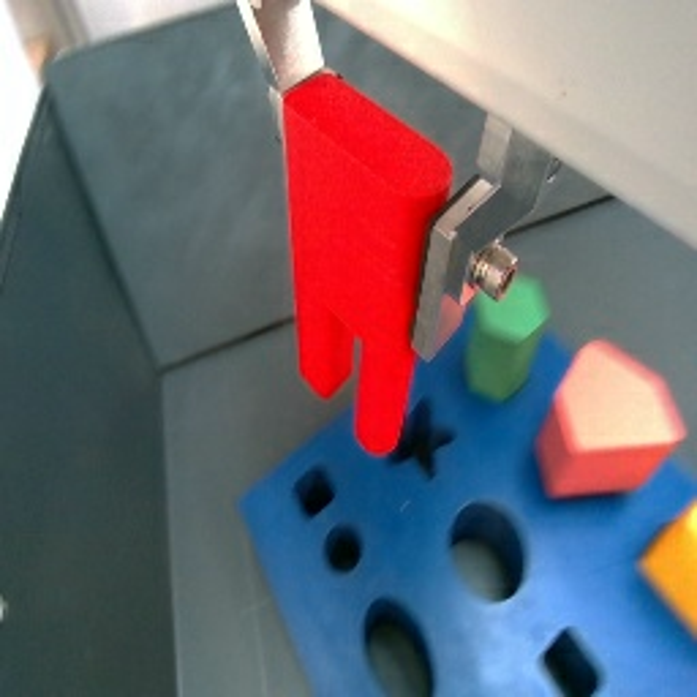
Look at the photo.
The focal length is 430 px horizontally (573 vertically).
(1) How far back from the lens is point 436,123?
A. 0.862 meters B. 1.879 meters C. 4.098 meters D. 0.395 meters
Solution: D. 0.395 meters
(2) Give an estimate of the distance between point 426,464 and point 578,268.
A. 0.054 meters B. 0.109 meters C. 0.447 meters D. 0.221 meters
Solution: D. 0.221 meters
(3) Taking depth into account, what's the distance between point 507,488 and point 559,115?
A. 0.220 meters B. 0.893 meters C. 0.109 meters D. 0.444 meters
Solution: A. 0.220 meters
(4) Estimate, in the real 3D scene, the distance from point 216,115 to point 436,123.
A. 0.336 meters B. 0.199 meters C. 0.117 meters
Solution: B. 0.199 meters
(5) What's the range from the camera to point 426,464?
A. 0.309 meters B. 0.198 meters
Solution: A. 0.309 meters
(6) Looking at this photo, what's the depth of point 559,115?
A. 0.157 meters B. 0.101 meters C. 0.065 meters
Solution: C. 0.065 meters
(7) whether point 216,115 is farther from the viewer than point 507,488
A. Yes B. No
Solution: A. Yes
(8) Depth estimate for point 578,268, please.
A. 0.233 meters B. 0.399 meters C. 0.137 meters
Solution: B. 0.399 meters
